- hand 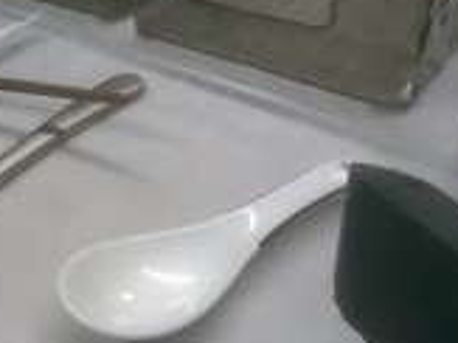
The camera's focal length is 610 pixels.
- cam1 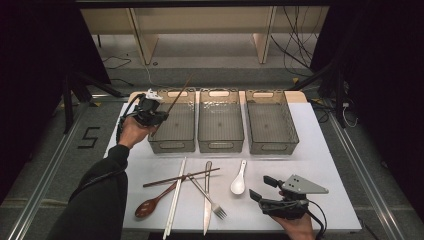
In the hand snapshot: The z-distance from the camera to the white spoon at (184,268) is 202 mm.
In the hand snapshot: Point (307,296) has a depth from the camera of 208 mm.
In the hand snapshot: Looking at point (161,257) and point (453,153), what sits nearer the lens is point (161,257).
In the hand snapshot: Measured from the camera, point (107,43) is 331 mm away.
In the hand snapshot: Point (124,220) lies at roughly 233 mm from the camera.
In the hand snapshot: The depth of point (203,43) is 309 mm.
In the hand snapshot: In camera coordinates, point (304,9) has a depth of 265 mm.
